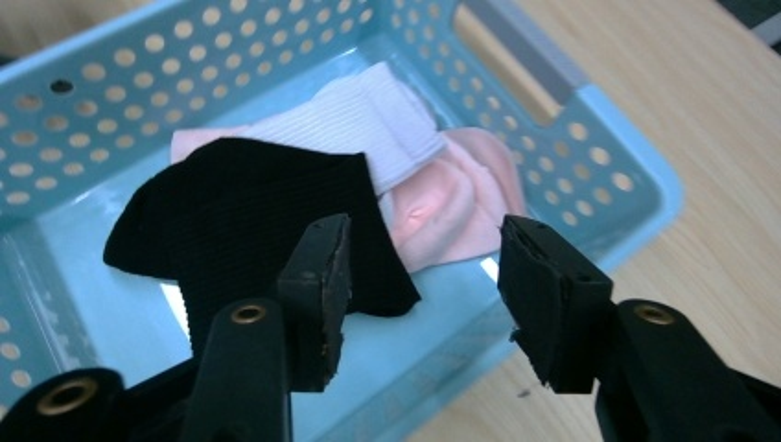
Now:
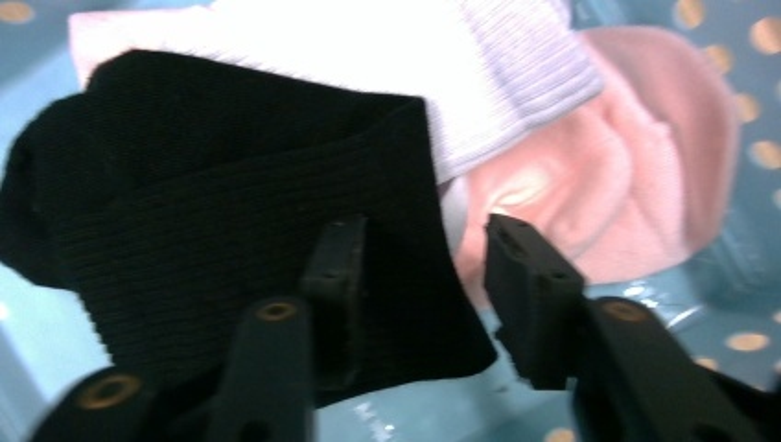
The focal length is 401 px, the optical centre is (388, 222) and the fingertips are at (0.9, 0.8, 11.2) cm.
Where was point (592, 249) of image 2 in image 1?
[464, 234]
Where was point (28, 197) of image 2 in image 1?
[137, 222]
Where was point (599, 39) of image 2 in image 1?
[451, 134]
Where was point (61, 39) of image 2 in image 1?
[164, 144]
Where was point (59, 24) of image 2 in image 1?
[169, 135]
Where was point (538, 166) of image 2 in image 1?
[430, 194]
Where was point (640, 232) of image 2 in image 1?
[488, 223]
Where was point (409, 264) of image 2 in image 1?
[363, 233]
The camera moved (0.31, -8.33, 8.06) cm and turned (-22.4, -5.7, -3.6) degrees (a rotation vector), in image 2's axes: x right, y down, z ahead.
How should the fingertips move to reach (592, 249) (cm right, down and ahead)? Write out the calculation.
Same point in image 1: (464, 234)
Lens distortion: small
Corrected for the turn = (464, 234) rotated by (22.4, 5.7, 3.6) degrees = (518, 76)
Parallax in y = 76 - 249 = -173 px
Pixels from centre = 76 - 222 = -146 px
Depth = (focal length × move down - pixels from centre × move ahead) / parallax = (401 × (-8.33) - (-146) × 8.06) / (-173) = (-3340.33 - (-1176.76)) / (-173) = -2163.57 / (-173) = 12.5 cm
Right of the camera = (x - centre x) × depth / focal length = (592 - 388) × 12.5 / 401 = 6.4 cm
Down from the camera = (y - centre y) × depth / focal length = (249 - 222) × 12.5 / 401 = 0.8 cm
From the fingertips = (right, down, depth) - fingertips = (6.4, 0.8, 12.5) - (0.9, 0.8, 11.2) = (5.5, 0.0, 1.3) cm
If I closed now, would that point be between the fingertips? no
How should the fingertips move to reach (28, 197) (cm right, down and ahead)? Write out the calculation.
Same point in image 1: (137, 222)
Lens distortion: small
Corrected for the turn = (137, 222) rotated by (22.4, 5.7, 3.6) degrees = (177, 46)
Parallax in y = 46 - 197 = -151 px
Pixels from centre = 46 - 222 = -176 px
Depth = (focal length × move down - pixels from centre × move ahead) / parallax = (401 × (-8.33) - (-176) × 8.06) / (-151) = (-3340.33 - (-1418.56)) / (-151) = -1921.77 / (-151) = 12.7 cm
Right of the camera = (x - centre x) × depth / focal length = (28 - 388) × 12.7 / 401 = -11.4 cm
Down from the camera = (y - centre y) × depth / focal length = (197 - 222) × 12.7 / 401 = -0.8 cm
From the fingertips = (right, down, depth) - fingertips = (-11.4, -0.8, 12.7) - (0.9, 0.8, 11.2) = (-12.3, -1.6, 1.5) cm
If I closed now, would that point be between the fingertips? no
